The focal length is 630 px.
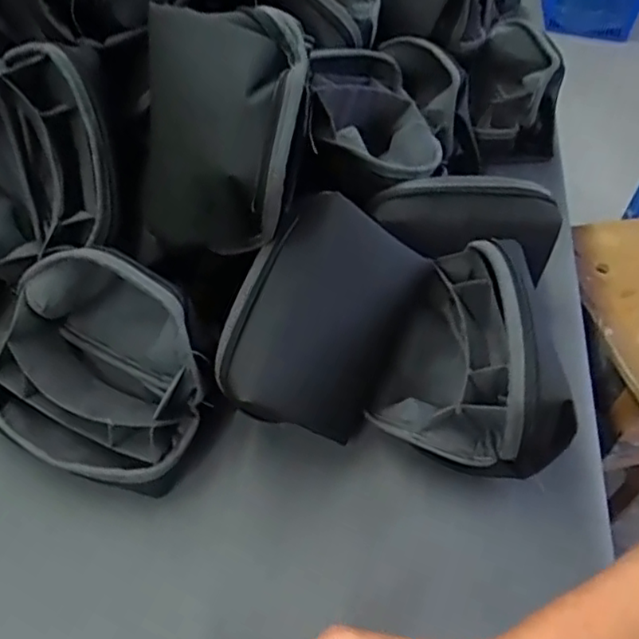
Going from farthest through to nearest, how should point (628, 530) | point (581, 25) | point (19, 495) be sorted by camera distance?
point (581, 25) → point (628, 530) → point (19, 495)

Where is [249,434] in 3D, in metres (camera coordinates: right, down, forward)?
(-0.056, 0.092, 0.507)

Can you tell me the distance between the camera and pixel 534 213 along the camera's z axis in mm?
531

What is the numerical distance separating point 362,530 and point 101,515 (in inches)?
8.24

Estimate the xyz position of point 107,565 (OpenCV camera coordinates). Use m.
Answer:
(-0.165, 0.191, 0.494)

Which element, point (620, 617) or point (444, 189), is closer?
point (620, 617)

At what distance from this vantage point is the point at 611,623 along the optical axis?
286 mm

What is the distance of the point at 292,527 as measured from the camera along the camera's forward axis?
52.2 centimetres

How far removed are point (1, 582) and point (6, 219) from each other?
28.1 cm

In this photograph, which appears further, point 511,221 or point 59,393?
point 511,221

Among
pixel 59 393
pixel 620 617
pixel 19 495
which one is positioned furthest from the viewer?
pixel 19 495

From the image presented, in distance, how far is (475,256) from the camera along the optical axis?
1.672ft

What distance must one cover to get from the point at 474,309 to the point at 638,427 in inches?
21.51

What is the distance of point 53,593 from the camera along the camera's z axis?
0.482m

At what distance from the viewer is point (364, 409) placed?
1.626ft

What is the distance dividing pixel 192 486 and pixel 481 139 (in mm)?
494

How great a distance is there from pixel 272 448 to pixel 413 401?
121 millimetres

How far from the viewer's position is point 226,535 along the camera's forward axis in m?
0.515

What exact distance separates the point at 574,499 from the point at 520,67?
0.502 m

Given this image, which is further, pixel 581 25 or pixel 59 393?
pixel 581 25

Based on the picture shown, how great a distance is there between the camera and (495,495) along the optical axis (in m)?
0.505

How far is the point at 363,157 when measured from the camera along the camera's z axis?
0.529m

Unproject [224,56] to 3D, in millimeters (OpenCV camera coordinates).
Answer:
(-58, -161, 388)
